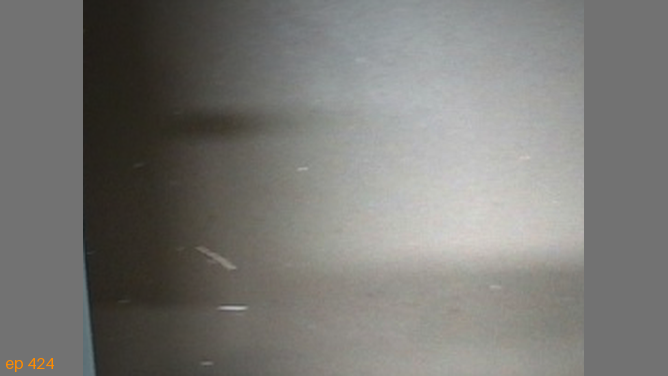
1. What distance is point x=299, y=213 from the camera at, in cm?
~27.3 centimetres
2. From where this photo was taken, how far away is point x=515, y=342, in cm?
~26.8 centimetres
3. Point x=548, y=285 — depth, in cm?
~26.4 centimetres
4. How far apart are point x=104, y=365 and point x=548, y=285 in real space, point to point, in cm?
~17.9 centimetres
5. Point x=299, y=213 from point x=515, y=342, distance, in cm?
~9.3 centimetres
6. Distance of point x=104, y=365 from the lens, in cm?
~29.1 centimetres
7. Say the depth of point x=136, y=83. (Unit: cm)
~27.5 centimetres
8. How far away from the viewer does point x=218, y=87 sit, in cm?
~27.2 centimetres
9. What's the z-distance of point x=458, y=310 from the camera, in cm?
~26.9 centimetres
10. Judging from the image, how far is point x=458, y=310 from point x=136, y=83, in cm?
~15.0 centimetres
